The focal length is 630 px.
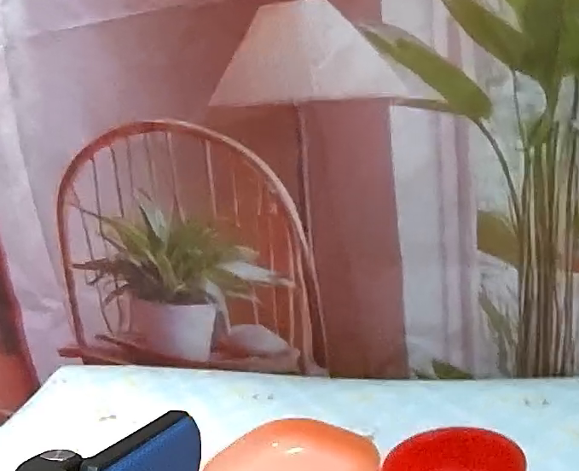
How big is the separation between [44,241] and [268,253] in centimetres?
39.3

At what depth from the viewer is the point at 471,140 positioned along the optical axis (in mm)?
703

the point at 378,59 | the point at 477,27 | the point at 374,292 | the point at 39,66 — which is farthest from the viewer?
the point at 39,66

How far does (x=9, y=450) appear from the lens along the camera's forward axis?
2.268 ft

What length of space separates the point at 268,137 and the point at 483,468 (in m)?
0.466

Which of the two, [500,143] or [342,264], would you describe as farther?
[342,264]

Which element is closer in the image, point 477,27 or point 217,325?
point 477,27

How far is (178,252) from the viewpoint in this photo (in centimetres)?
88.8

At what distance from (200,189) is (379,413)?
0.372 meters

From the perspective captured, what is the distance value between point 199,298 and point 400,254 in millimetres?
296

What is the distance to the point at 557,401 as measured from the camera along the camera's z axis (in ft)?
2.074

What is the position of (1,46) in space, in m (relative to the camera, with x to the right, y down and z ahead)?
(-0.460, -0.291, 0.898)

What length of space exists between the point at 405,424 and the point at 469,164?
0.303 meters

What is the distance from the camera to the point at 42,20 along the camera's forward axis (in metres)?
0.858

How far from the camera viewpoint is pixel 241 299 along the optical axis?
87.6cm

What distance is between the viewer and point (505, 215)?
71.6 cm

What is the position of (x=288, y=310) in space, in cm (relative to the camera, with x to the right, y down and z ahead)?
(-0.2, 10.0, 86.0)

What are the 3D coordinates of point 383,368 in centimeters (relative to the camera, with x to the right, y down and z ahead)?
(12.4, 17.8, 84.2)

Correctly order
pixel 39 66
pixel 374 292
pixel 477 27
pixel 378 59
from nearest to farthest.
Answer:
pixel 477 27 < pixel 378 59 < pixel 374 292 < pixel 39 66

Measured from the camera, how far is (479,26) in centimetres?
65.9

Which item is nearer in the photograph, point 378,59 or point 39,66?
point 378,59

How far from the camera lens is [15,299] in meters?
1.041

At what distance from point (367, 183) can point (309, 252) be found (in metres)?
0.122
